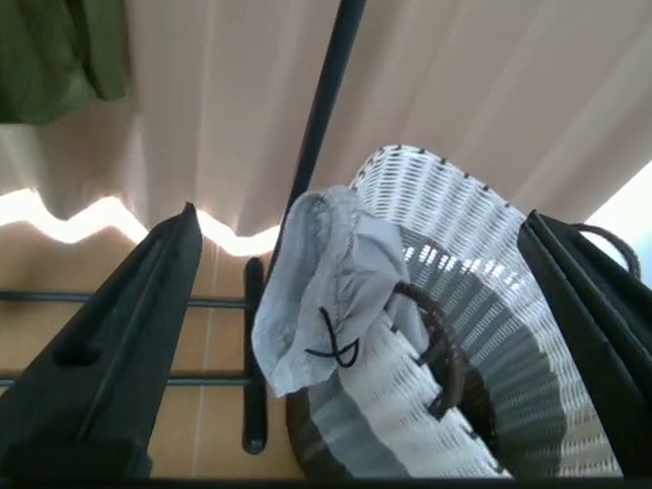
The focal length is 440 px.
Does the surface at (23, 159) or the surface at (174, 50) sit farther from the camera?
Answer:
The surface at (23, 159) is the farther one.
Checking: how far is the surface at (262, 193) from the surface at (23, 159)? Roughly is fine.
Answer:
The distance is about 41 cm.
Quick one: depth of the surface at (262, 193)? Roughly is fine.
Answer:
Roughly 87 cm from the viewpoint.
How far does the surface at (203, 447) lie from the point of view of this shot? Roughly is fine.
Answer:
About 68 cm from the camera.
Find the depth of the surface at (425, 220). Roughly is fine.
Answer:
The depth is 64 cm.
